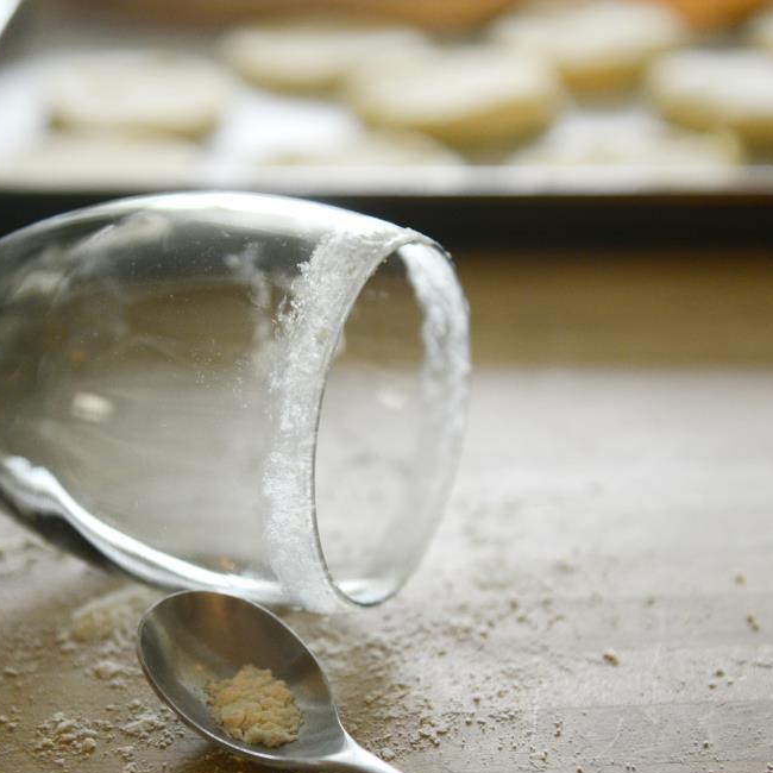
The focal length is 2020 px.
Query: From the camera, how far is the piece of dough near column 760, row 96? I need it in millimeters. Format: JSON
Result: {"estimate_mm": 575}
